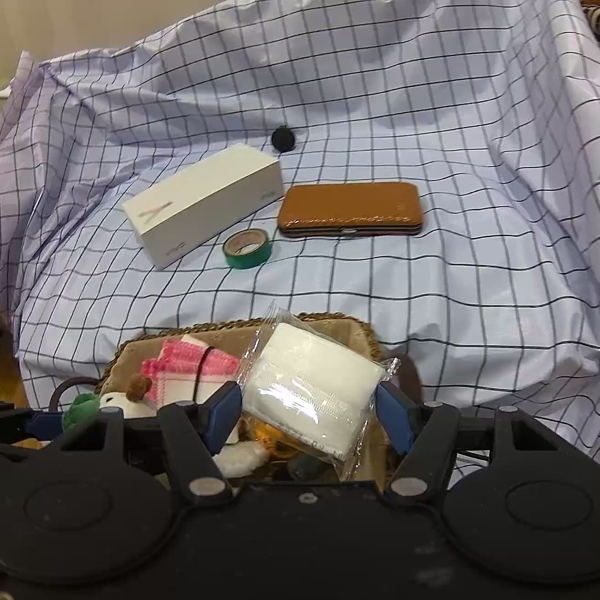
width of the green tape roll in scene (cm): 4.7
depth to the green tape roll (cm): 33.3
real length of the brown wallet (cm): 14.8
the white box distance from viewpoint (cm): 33.4
